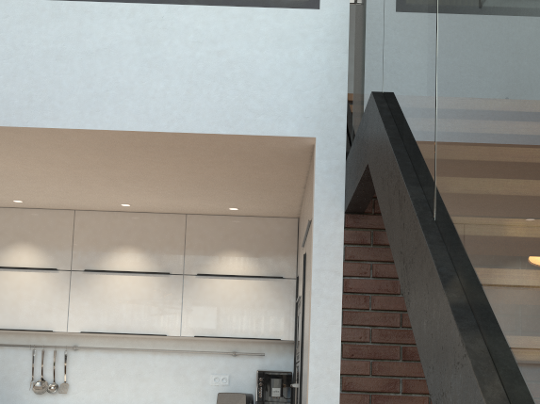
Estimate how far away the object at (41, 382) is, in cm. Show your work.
Edge pixels: (55, 349), (55, 393)
Actual size ≈ 34.8 cm
Size in the image = 393 - 349 = 44 px
Focal length ≈ 840 px
Depth = focal length * actual size / size in the image = 840 * 34.8 / 44 = 664.4 cm
